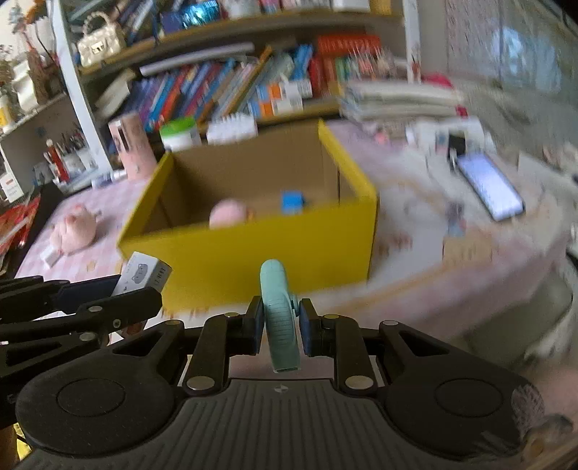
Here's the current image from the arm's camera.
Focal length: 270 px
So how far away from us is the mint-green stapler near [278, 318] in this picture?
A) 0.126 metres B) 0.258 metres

A

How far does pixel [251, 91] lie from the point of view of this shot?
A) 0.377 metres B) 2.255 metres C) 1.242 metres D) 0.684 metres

D

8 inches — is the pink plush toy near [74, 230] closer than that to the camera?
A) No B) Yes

A

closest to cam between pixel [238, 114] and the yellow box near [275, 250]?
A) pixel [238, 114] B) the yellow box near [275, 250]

B

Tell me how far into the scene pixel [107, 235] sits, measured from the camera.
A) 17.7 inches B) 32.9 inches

A

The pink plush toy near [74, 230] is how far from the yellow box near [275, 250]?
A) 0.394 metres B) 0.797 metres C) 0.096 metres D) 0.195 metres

A

